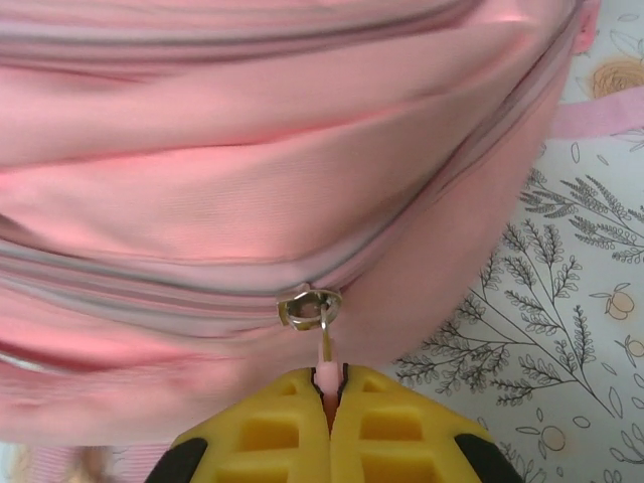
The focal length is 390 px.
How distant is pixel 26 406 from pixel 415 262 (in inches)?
6.63

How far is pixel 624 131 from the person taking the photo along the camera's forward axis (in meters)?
0.209

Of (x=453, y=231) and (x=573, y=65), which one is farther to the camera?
(x=573, y=65)

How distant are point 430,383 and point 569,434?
0.057 meters

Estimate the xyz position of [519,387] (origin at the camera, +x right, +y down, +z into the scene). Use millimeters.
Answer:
(82, 62, 164)

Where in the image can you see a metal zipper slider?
(307,308)

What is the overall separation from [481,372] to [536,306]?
1.60 inches

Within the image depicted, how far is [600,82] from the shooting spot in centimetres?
22.2

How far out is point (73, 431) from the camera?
154 millimetres

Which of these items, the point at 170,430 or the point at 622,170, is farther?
the point at 622,170

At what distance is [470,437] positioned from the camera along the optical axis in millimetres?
61

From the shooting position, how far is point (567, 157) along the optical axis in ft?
0.673

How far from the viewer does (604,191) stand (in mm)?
197

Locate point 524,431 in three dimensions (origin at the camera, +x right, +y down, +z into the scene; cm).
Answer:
(8.1, 7.7, 15.8)

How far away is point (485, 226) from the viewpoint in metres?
0.186

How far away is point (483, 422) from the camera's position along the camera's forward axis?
16.0 centimetres

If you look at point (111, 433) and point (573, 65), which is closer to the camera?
point (111, 433)

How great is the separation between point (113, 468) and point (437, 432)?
0.511 ft
